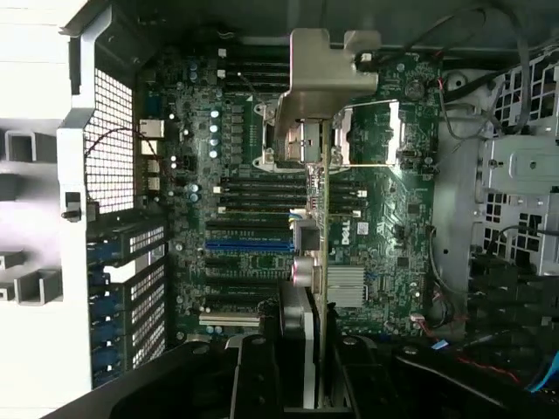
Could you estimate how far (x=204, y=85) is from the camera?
35.6 centimetres

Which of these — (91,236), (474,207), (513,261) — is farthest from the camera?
(474,207)

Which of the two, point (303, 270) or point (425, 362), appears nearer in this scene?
point (425, 362)

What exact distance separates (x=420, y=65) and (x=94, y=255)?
0.353 m

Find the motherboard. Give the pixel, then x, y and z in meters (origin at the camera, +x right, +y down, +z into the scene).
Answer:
(237, 201), at (-0.044, -0.013, 0.364)

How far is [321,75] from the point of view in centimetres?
9.5

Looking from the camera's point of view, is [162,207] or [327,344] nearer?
[327,344]

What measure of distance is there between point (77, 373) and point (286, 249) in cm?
21.1

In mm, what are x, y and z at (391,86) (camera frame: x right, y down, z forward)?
(118, -132, 355)

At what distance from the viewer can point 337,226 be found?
0.369 metres

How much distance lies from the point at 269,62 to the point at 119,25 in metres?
0.155

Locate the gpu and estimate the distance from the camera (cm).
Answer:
[325,78], 9.5 cm

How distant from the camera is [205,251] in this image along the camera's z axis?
37.3 centimetres

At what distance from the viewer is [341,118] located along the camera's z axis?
0.352 meters

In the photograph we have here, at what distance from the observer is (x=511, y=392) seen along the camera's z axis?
3.15 inches

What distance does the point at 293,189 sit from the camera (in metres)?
0.364

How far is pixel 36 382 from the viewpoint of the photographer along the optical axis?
0.405 meters

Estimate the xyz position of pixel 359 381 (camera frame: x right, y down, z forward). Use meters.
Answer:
(0.020, 0.041, 0.083)

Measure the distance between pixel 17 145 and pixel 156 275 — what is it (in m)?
0.194
